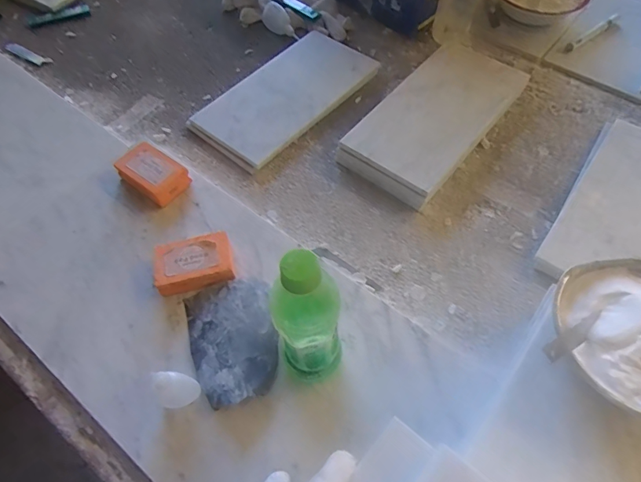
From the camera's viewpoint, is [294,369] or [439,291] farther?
[439,291]

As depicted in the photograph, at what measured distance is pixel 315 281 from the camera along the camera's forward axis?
12.91 inches

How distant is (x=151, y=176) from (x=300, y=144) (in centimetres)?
22.1

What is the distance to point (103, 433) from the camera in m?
0.460

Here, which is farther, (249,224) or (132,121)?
(132,121)

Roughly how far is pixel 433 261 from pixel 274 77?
37.2 centimetres

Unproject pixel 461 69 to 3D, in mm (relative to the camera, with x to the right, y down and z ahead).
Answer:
(217, -265, 681)

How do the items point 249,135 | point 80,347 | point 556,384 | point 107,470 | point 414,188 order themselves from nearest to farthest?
point 556,384, point 107,470, point 80,347, point 414,188, point 249,135

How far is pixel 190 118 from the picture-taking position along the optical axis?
26.57 inches

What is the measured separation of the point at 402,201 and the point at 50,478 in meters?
1.215

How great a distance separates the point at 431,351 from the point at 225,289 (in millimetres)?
250

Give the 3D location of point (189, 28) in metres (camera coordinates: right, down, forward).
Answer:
(-0.235, -0.379, 0.786)

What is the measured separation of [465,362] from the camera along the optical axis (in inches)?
19.43

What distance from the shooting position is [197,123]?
66.5 centimetres

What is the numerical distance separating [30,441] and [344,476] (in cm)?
135.5

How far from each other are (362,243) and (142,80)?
0.464m

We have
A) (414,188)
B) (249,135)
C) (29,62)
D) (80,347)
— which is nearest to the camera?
(80,347)

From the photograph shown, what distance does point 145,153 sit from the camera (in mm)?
595

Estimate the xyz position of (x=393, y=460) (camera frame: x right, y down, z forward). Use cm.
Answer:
(5.2, 15.7, 31.0)

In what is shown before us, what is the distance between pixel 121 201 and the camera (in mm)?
595

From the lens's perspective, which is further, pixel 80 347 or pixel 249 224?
pixel 249 224

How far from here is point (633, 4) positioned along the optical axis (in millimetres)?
829

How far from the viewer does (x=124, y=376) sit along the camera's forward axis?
18.70 inches
